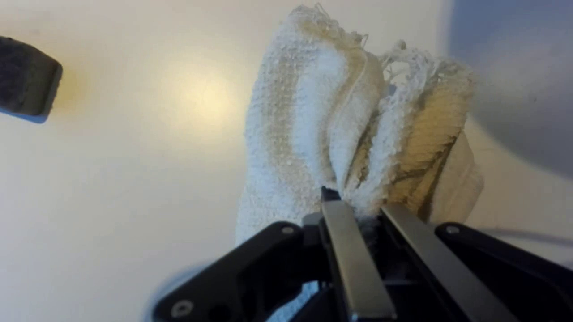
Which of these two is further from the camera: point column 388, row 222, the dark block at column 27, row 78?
the dark block at column 27, row 78
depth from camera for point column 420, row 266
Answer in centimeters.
around 9.7 centimeters
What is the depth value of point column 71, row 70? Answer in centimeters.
around 26.7 centimeters
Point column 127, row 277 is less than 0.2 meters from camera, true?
no
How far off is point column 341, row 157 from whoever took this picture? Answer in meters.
around 0.137 meters
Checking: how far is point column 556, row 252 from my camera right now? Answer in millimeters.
around 274 millimeters
